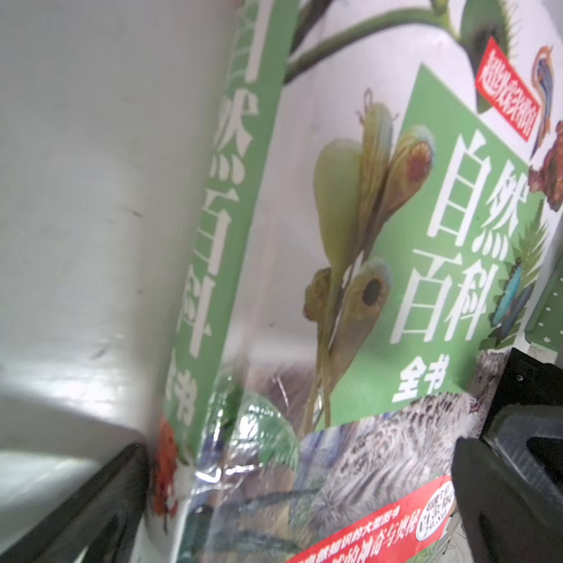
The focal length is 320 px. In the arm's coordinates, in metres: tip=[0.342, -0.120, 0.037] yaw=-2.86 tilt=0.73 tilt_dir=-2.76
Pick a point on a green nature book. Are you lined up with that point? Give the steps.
Green nature book: at (407, 118)
Spot straight below the gripper: (291, 452)
Gap right in the picture ≈ 0.039 m
Gap up in the picture ≈ 0.087 m
Picture right, in the arm's axes = (cos(yaw), sin(yaw)) = (cos(-2.86), sin(-2.86)) = (-0.961, -0.278)
Picture up, in the arm's axes = (-sin(yaw), cos(yaw)) = (0.278, -0.961)
Move = gap right × picture right + gap up × picture up = 0.039 × (-0.961, -0.278) + 0.087 × (0.278, -0.961) = (-0.013, -0.094) m
Target = tip + move = (0.342, -0.120) + (-0.013, -0.094) = (0.329, -0.214) m
Length of the move = √((-0.013)² + (-0.094)²) = 0.095 m
Lined up (within 0.02 m)? 0.095 ≥ 0.02, so no
